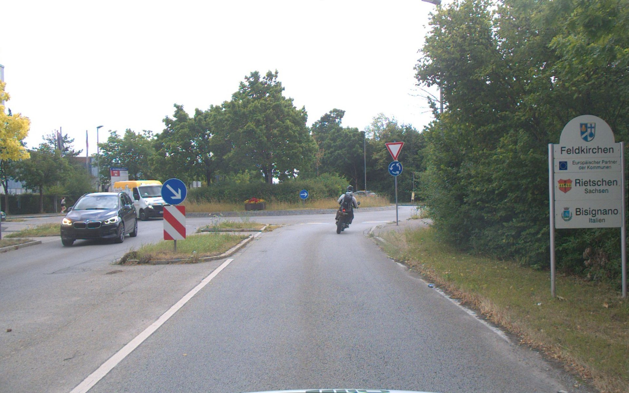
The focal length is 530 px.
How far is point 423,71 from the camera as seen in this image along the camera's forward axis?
1203cm

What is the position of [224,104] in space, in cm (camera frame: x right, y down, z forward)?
(-678, -601, 3766)

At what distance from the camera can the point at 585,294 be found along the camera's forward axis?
8.04m

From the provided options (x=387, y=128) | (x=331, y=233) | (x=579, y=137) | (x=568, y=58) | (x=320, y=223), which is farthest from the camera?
(x=387, y=128)

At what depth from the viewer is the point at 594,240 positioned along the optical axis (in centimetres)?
964

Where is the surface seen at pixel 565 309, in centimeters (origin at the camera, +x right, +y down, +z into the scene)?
(327, 148, 702)

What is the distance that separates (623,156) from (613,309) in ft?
7.10

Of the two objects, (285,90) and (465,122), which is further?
(285,90)

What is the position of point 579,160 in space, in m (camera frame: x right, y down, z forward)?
(3.82, -0.45, 7.77)

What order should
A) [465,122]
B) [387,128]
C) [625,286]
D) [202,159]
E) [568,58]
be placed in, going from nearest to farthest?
1. [568,58]
2. [625,286]
3. [465,122]
4. [202,159]
5. [387,128]

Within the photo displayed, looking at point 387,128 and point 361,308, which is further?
point 387,128

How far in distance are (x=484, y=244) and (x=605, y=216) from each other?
4323 millimetres

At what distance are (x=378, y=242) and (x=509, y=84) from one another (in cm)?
644

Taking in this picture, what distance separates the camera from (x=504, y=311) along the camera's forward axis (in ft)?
21.5

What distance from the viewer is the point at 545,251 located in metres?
9.87

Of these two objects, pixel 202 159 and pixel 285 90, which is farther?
pixel 202 159

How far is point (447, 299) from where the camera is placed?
7.79m

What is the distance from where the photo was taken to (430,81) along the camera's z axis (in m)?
12.2

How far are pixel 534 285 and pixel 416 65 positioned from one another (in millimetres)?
5383

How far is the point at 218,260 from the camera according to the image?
12017mm

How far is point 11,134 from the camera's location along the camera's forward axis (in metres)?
16.8

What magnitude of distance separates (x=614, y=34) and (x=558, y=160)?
2240 millimetres

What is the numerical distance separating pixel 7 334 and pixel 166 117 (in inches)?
1534
